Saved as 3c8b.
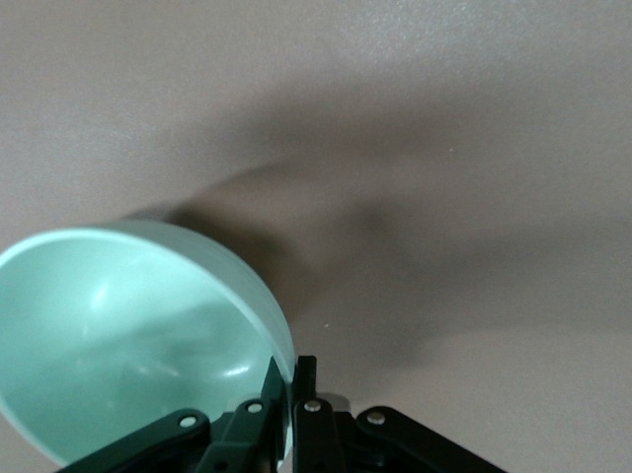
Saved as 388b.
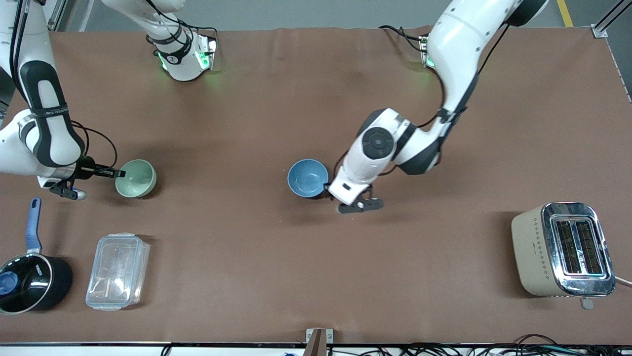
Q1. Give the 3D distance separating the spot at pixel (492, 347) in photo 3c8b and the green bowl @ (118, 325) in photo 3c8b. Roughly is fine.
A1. The distance is about 7 inches.

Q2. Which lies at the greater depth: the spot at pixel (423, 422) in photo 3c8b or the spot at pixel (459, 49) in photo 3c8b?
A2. Probably the spot at pixel (423, 422) in photo 3c8b.

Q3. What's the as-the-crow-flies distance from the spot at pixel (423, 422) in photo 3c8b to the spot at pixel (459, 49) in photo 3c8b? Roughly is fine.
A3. About 7 inches.

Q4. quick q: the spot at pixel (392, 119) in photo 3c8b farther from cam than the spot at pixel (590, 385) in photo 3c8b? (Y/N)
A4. N

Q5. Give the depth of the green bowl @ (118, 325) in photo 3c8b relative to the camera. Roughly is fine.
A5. About 8 inches.

